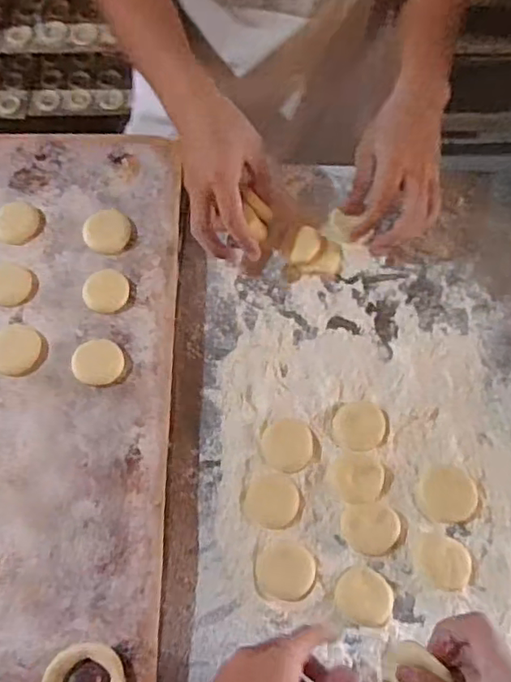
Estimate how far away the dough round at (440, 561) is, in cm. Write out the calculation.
Edge pixels: (441, 532), (441, 590)
True size ≈ 5.3 cm
Size in the image = 590 - 532 = 58 px
Focal length ≈ 590 px
Depth = focal length · true size / size in the image = 590 · 5.3 / 58 = 53.9 cm
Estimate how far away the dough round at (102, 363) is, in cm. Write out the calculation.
Edge pixels: (70, 363), (127, 363)
True size ≈ 5.6 cm
Size in the image = 127 - 70 = 57 px
Depth = focal length · true size / size in the image = 590 · 5.6 / 57 = 58.0 cm
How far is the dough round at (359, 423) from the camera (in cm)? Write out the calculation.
Edge pixels: (330, 425), (388, 425)
True size ≈ 5.6 cm
Size in the image = 388 - 330 = 58 px
Depth = focal length · true size / size in the image = 590 · 5.6 / 58 = 57.0 cm
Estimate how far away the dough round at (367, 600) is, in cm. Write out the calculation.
Edge pixels: (363, 565), (364, 627)
True size ≈ 5.5 cm
Size in the image = √((364 - 363)² + (627 - 565)²) = 62 px
Depth = focal length · true size / size in the image = 590 · 5.5 / 62 = 52.3 cm
